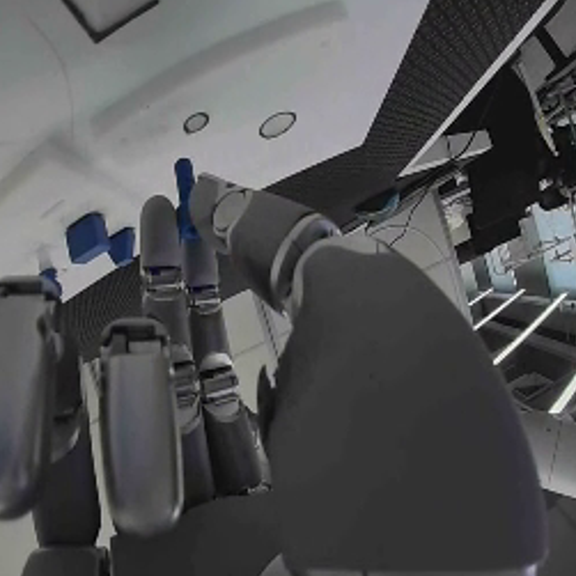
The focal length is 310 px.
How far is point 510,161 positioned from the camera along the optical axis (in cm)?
107.7

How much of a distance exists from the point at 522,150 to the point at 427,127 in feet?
3.915

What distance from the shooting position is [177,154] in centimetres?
15.0

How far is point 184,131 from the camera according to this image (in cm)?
13.5

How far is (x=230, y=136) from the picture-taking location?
15.8cm

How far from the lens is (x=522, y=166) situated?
3.531 ft

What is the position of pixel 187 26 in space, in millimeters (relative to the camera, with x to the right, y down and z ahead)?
(-32, -70, 86)

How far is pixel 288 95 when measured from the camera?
0.479ft

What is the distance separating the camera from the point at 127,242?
19.1 cm

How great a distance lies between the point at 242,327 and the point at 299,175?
4.321ft

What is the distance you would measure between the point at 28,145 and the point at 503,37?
29.1 centimetres

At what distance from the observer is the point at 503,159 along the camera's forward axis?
1076 mm

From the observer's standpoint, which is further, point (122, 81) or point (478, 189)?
point (478, 189)

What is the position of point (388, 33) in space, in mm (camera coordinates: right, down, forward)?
(51, -102, 131)

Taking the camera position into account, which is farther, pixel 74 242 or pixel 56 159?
pixel 74 242

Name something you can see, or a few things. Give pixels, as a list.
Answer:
- thin blue peg (184, 189)

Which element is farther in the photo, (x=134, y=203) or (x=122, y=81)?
(x=134, y=203)

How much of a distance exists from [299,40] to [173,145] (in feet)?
0.236
